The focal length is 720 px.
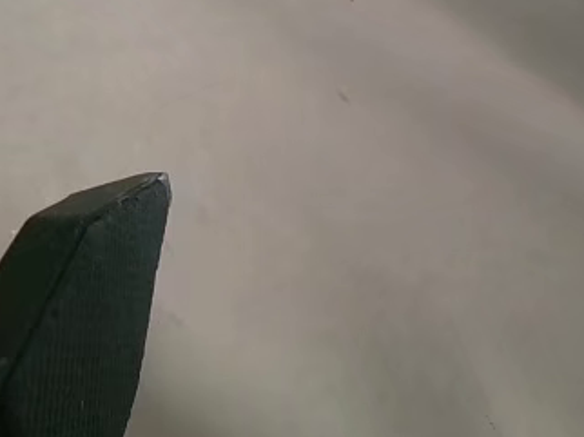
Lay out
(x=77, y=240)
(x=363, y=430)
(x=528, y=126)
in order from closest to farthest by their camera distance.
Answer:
(x=77, y=240) → (x=363, y=430) → (x=528, y=126)

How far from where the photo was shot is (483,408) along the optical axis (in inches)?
6.14

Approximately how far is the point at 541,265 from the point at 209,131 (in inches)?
3.77

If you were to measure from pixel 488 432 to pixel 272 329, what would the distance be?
52 millimetres

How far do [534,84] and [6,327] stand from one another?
0.649ft

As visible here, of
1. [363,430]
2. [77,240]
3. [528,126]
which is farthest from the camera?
[528,126]

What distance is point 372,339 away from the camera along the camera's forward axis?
6.51 inches

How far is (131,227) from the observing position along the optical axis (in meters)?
0.086

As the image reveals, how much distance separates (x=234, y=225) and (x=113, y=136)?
4.4 centimetres

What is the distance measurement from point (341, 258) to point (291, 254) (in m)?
0.013

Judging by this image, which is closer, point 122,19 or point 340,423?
point 340,423

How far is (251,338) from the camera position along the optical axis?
0.163m

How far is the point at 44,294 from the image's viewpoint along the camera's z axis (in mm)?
67

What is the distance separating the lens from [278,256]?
0.177m

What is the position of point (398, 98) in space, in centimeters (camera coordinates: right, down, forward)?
(3.2, -3.6, 21.4)

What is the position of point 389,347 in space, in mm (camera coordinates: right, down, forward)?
(22, 29, 165)

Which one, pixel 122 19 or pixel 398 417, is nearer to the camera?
pixel 398 417

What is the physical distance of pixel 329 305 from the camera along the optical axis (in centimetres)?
17.0

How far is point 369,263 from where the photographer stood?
178mm

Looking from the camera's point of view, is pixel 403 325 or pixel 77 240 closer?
pixel 77 240

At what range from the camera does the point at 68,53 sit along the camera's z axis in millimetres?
213

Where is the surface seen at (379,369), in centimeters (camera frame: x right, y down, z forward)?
(2.0, 3.3, 16.1)

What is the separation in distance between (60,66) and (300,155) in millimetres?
76
